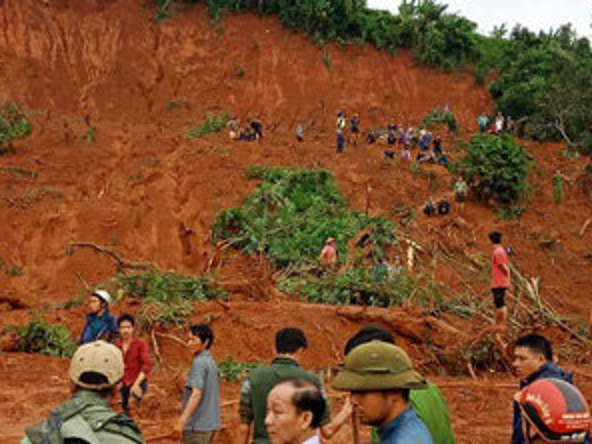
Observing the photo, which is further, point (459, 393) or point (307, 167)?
point (307, 167)

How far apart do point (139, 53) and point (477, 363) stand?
32463mm

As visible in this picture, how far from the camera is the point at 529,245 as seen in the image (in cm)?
2385

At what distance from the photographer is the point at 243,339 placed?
13230mm

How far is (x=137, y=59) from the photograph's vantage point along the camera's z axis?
135 feet

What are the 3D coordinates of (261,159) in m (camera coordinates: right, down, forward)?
(-1.12, -1.99, 25.46)

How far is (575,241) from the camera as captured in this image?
24798 mm

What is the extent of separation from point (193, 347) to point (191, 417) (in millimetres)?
6255

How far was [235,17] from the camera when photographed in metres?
42.9

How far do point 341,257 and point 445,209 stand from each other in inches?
257

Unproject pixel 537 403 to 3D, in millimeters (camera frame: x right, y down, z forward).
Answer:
(942, 708, 3166)

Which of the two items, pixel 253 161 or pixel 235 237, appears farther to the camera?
pixel 253 161

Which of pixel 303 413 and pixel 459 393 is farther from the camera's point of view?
pixel 459 393

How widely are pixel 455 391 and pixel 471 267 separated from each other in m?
8.39

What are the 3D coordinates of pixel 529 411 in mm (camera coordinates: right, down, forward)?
(917, 745, 3187)

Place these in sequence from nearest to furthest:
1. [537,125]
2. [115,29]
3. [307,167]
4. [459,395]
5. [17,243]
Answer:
[459,395] → [17,243] → [307,167] → [537,125] → [115,29]

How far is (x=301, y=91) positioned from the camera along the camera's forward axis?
1601 inches

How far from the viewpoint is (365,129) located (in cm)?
3889

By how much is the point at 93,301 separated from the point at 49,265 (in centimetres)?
1090

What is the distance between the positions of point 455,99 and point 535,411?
130 feet

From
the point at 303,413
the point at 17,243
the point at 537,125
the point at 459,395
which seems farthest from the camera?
the point at 537,125

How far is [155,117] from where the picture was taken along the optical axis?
3858 centimetres

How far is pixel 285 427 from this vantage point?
10.7 ft
